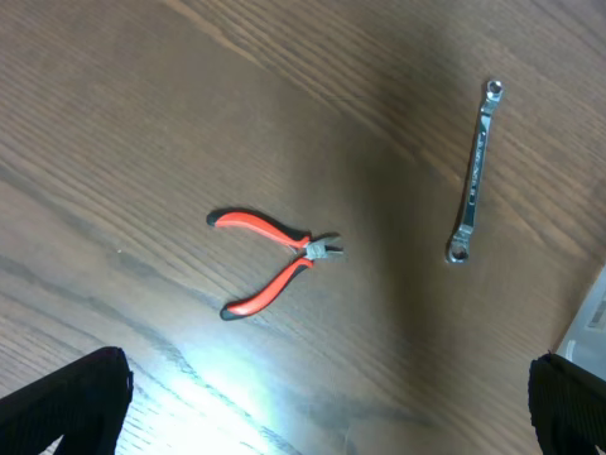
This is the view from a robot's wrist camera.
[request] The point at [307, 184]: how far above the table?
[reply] 0 millimetres
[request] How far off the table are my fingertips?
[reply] 241 millimetres
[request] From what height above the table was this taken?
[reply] 339 millimetres
